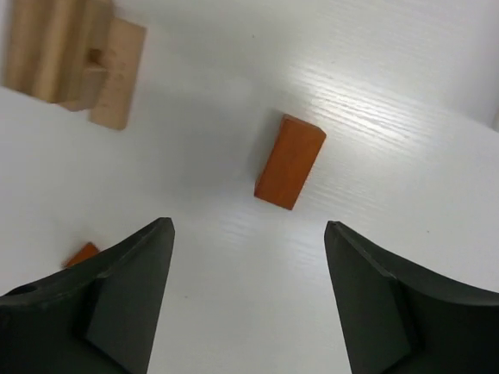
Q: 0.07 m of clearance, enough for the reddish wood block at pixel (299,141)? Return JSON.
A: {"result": true}
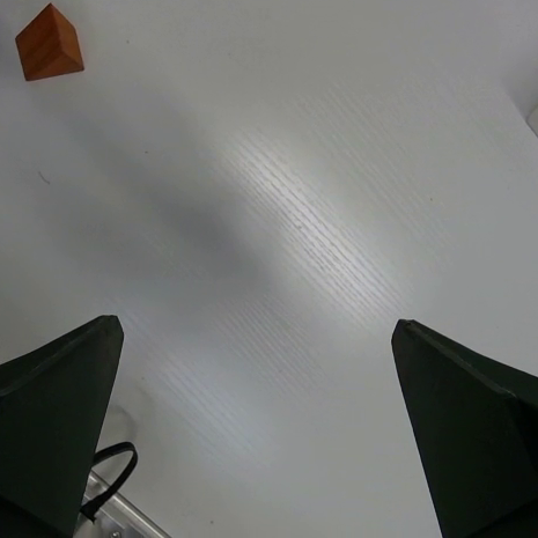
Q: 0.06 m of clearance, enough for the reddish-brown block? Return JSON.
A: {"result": true}
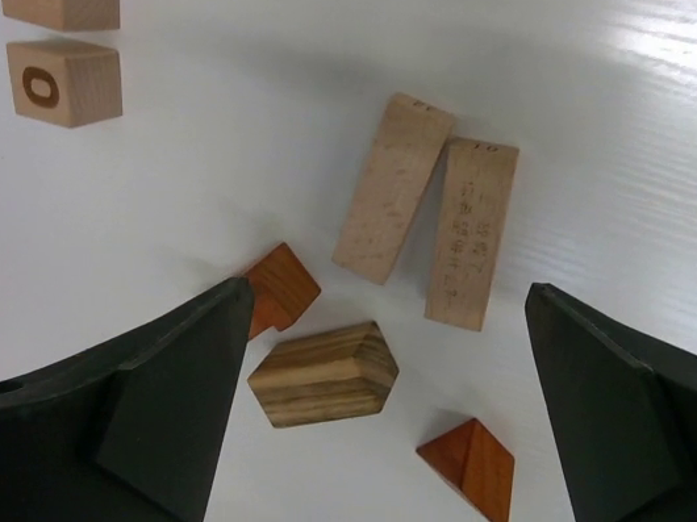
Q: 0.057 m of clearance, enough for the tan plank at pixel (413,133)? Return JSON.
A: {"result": true}
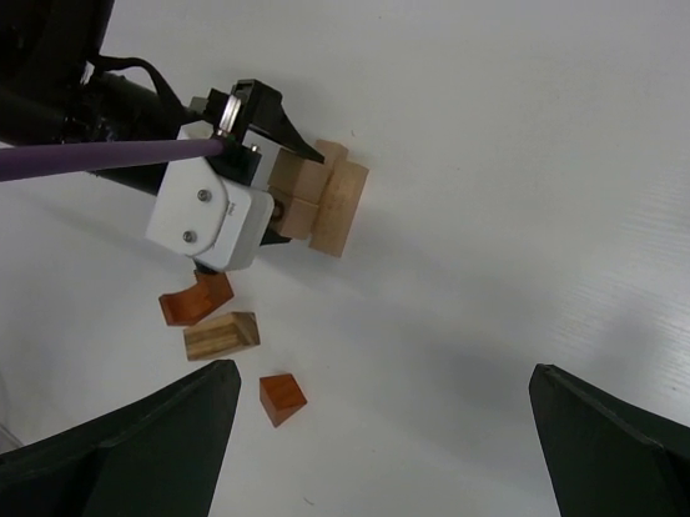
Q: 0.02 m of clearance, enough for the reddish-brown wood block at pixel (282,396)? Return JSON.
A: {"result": false}
